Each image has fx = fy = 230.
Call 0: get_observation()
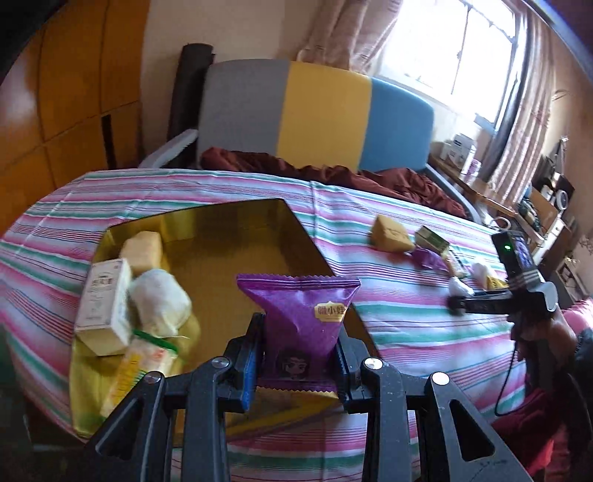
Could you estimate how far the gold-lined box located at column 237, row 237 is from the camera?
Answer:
33 centimetres
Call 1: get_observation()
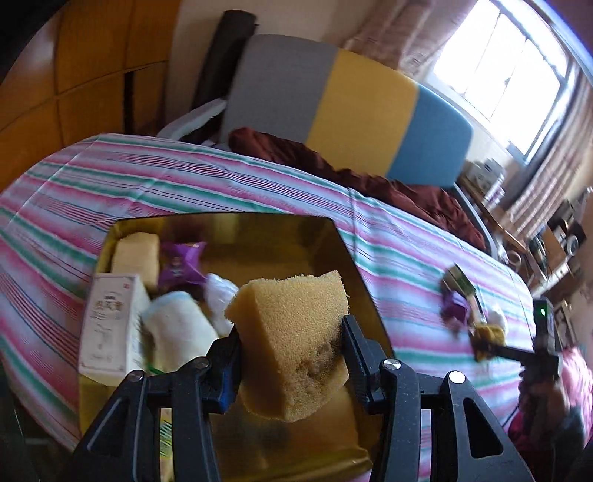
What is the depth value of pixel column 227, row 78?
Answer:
73 centimetres
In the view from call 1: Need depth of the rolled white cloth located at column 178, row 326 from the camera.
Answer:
16 centimetres
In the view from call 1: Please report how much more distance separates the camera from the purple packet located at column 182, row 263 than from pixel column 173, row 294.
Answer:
3 centimetres
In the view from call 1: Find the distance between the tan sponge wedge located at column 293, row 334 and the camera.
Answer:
9 centimetres
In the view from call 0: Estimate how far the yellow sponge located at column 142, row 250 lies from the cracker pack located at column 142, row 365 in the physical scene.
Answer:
15 centimetres
